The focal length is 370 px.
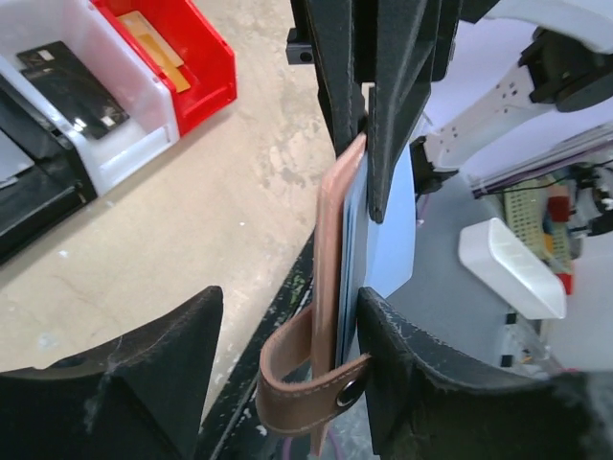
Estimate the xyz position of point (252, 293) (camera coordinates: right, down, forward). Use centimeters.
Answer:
(-7.8, 8.0, 49.4)

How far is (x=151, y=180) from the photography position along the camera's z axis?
449 millimetres

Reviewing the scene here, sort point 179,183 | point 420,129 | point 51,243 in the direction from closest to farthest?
1. point 51,243
2. point 179,183
3. point 420,129

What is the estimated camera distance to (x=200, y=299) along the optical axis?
0.409 ft

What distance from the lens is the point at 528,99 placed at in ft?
1.42

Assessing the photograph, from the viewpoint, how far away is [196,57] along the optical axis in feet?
1.66

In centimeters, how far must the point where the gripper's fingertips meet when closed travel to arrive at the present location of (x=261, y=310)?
36.1

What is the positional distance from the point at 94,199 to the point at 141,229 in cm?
6.4

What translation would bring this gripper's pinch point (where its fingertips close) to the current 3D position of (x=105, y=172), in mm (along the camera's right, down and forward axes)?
(-200, -86, 226)

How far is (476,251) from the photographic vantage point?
2.609 feet

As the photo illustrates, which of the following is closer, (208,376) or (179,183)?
(208,376)

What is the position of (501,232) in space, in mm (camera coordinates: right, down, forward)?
(431, -2, 841)

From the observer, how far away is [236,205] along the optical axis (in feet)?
1.69

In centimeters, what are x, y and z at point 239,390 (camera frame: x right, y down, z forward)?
(-8.6, 19.0, 44.9)

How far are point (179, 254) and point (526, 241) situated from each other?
89.4 centimetres

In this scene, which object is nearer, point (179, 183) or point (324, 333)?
point (324, 333)

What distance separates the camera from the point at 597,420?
0.03 metres

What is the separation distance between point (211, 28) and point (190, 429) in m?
0.49

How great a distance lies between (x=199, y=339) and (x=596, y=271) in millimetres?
3679

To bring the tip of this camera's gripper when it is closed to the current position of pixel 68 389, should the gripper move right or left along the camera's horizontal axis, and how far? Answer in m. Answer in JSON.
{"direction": "left", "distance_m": 0.025}

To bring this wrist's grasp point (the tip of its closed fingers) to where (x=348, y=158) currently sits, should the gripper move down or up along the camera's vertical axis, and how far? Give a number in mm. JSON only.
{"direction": "up", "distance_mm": 49}

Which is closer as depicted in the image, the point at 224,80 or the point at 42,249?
the point at 42,249

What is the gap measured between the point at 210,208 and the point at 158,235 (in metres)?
0.08

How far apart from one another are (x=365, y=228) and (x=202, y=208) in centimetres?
38.1

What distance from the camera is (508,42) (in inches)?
28.71

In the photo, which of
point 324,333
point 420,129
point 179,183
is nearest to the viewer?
point 324,333

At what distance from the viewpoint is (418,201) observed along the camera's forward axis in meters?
0.79
